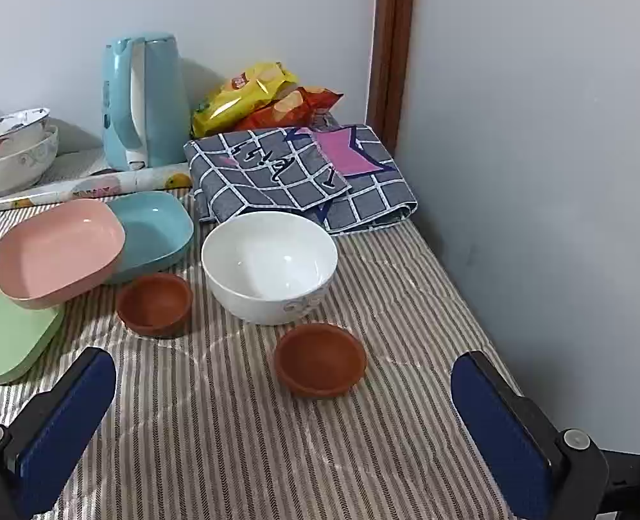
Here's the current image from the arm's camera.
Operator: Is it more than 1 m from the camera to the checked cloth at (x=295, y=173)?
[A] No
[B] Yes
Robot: [A]
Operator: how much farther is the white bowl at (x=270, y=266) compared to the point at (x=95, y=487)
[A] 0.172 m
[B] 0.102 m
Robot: [A]
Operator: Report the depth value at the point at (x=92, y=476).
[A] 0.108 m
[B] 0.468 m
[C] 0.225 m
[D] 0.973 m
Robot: [C]
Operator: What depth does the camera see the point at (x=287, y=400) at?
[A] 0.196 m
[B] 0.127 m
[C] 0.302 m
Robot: [C]
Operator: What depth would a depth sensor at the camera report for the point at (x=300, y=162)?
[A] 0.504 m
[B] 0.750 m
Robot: [A]
